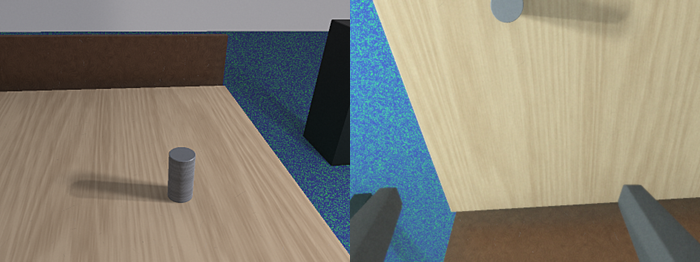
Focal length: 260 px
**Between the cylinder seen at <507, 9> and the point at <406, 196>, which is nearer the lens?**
the cylinder seen at <507, 9>

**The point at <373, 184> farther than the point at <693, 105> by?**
48.9 inches

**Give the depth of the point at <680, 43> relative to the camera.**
17.1 inches

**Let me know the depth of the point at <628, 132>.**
20.6 inches

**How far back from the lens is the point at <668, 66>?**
17.9 inches

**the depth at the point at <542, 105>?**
19.2 inches

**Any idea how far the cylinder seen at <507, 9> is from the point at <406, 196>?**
70.8 inches

